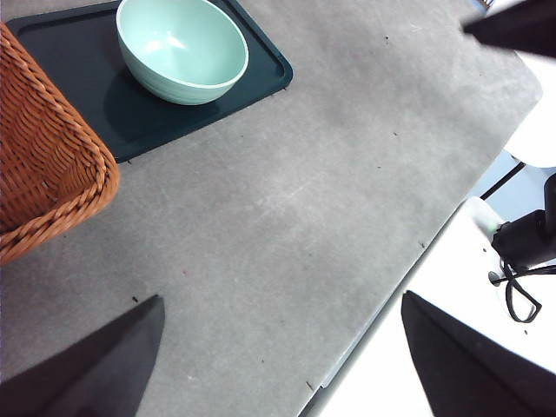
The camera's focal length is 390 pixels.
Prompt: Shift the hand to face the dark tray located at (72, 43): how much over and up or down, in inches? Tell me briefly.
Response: Move 8.0 in left and 3.4 in up.

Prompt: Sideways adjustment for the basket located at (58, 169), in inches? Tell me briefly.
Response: 6.6 in left to line up with the basket located at (58, 169).

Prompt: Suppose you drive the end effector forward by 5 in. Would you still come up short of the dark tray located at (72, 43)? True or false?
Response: True

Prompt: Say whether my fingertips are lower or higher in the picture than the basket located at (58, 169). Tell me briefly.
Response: In the picture, the fingertips appear lower than the basket located at (58, 169).

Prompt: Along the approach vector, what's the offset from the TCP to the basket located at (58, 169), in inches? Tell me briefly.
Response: Something like 7.1 in.

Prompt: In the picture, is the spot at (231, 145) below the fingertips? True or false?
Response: False.

